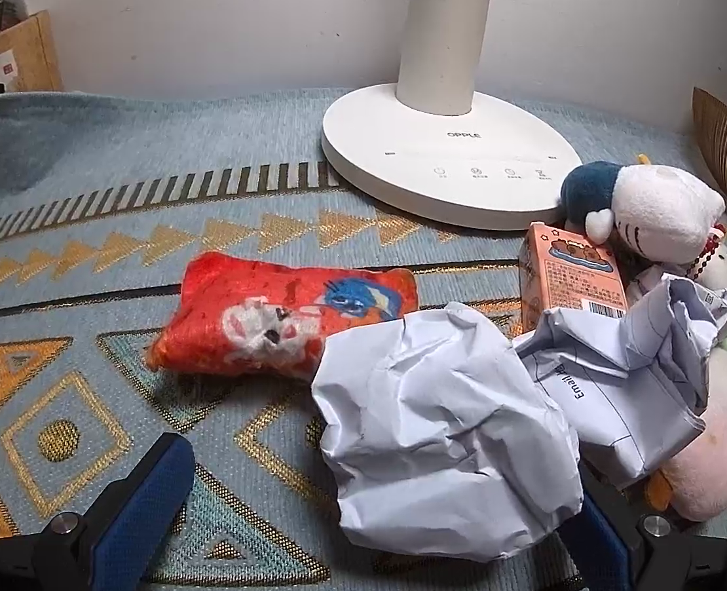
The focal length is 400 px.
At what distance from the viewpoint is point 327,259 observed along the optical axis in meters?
0.164

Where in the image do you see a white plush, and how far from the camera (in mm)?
[659,205], 120 mm

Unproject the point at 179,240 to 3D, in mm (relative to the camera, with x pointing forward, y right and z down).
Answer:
(168, -82, -26)

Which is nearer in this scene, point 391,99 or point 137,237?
point 137,237

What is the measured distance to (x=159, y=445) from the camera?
9.3 cm

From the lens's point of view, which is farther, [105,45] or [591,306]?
[105,45]

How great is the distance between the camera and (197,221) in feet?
0.580

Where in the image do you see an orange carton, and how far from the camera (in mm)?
(574,277), 139 mm

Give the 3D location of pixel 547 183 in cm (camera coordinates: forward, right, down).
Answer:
(18.8, 9.5, -5.9)

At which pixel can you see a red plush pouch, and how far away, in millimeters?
[278, 316], 109 millimeters

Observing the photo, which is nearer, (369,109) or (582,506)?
(582,506)

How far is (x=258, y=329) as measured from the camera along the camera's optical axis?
0.107 meters

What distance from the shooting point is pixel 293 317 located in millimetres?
109

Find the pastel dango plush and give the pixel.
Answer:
(726, 404)

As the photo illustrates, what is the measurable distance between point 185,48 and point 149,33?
0.103 ft

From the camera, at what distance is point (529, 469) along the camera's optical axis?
69 mm

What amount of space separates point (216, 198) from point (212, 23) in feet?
0.499

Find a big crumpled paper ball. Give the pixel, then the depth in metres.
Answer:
(443, 435), 0.074 metres

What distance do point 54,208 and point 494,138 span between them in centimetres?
26.4

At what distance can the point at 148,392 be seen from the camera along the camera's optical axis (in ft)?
0.392

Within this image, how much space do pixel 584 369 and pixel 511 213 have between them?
0.286 feet

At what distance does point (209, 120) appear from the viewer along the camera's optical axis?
24.6 centimetres
